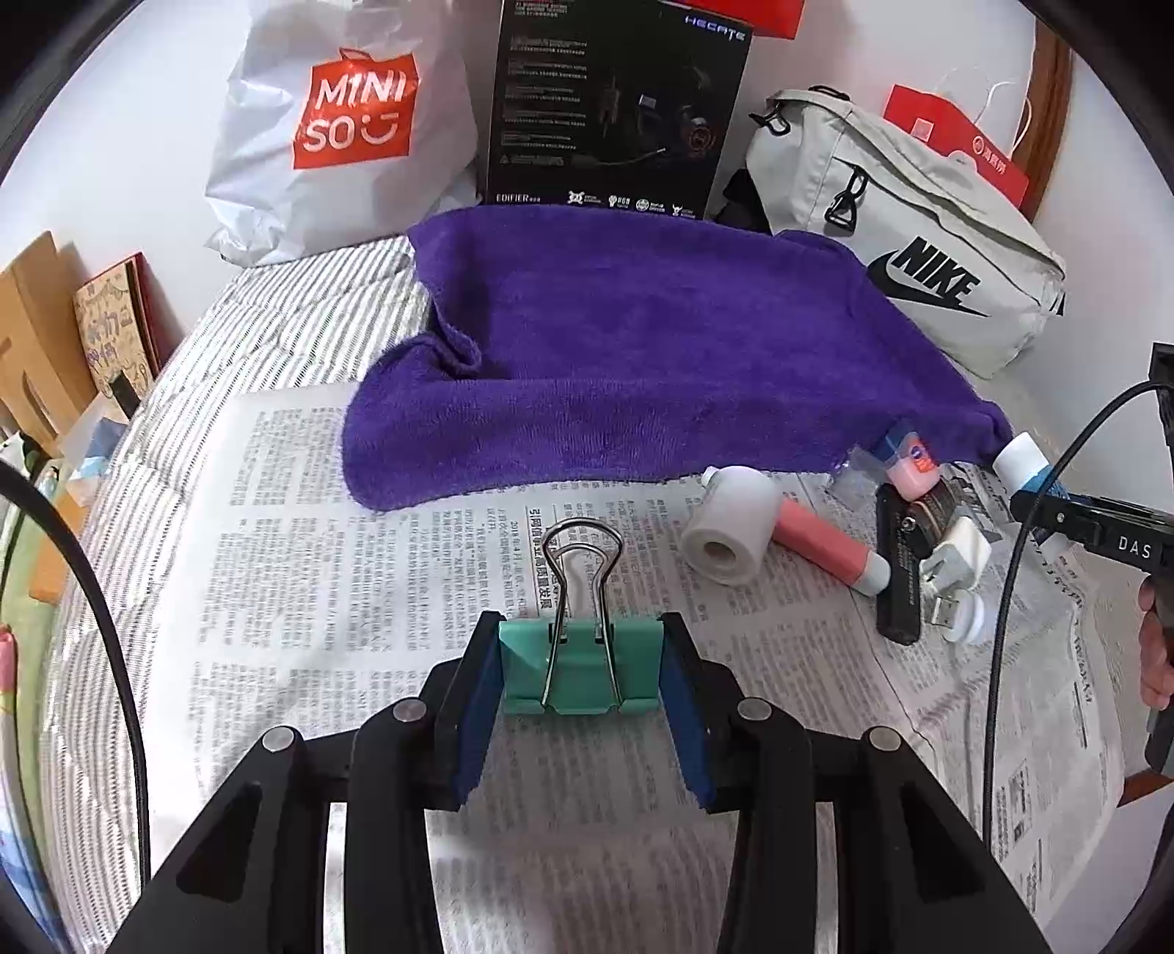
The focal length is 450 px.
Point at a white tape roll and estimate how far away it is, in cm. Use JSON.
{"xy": [726, 523], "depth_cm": 13.8}
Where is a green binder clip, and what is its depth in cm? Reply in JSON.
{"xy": [580, 672], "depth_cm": 10.7}
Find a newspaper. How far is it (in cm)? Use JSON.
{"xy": [352, 558], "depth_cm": 14.1}
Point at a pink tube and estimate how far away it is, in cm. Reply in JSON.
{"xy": [828, 547], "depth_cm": 15.5}
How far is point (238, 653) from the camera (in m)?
0.113
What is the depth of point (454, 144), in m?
0.260
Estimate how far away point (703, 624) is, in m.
0.144
